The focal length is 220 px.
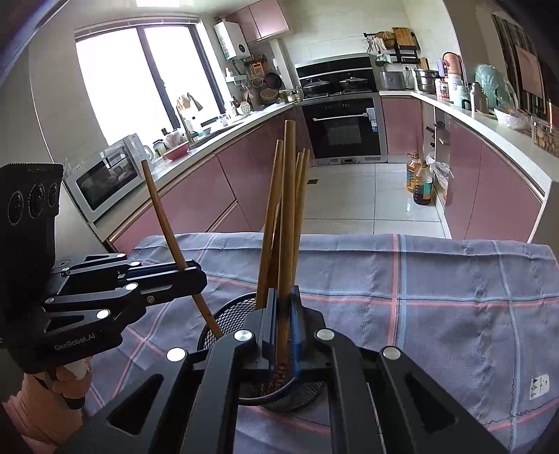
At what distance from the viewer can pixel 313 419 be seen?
14.7 cm

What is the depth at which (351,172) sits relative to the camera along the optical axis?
6.662 feet

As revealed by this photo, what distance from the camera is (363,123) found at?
180.7cm

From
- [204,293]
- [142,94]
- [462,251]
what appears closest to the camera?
[462,251]

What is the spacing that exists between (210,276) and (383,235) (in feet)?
0.91

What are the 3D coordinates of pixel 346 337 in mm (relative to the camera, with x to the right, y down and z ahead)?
(26, 37, 76)

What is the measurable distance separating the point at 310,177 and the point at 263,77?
1462 mm

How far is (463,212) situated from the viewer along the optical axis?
30.68 inches

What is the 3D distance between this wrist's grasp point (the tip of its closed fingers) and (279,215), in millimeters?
54

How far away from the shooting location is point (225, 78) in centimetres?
173.0

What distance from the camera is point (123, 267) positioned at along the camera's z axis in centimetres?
12.5

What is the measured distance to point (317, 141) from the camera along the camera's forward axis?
7.029ft

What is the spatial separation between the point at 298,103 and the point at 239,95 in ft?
2.19

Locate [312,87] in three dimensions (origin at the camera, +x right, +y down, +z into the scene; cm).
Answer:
(33.7, -164.8, 184.1)

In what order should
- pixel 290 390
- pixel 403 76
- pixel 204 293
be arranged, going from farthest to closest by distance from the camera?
pixel 403 76 > pixel 204 293 > pixel 290 390

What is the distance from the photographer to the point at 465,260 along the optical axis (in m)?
0.21

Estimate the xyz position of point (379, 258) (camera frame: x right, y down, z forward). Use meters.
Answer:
(0.127, 0.022, 0.257)

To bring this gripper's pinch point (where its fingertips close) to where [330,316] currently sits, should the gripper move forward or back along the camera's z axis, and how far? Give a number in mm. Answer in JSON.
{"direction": "forward", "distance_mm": 99}

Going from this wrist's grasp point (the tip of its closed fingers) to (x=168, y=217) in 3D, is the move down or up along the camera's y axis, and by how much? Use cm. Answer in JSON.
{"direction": "up", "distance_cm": 14.0}

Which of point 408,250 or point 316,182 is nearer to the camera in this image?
point 408,250

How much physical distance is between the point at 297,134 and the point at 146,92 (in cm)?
160.9

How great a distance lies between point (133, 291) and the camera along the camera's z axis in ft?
0.31

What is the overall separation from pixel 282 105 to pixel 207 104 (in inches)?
30.91

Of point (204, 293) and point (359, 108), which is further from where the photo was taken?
point (359, 108)

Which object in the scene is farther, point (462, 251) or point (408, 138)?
point (408, 138)

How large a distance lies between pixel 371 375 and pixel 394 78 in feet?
7.87

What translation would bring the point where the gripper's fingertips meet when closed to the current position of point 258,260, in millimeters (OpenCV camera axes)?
(-36, -8, 202)
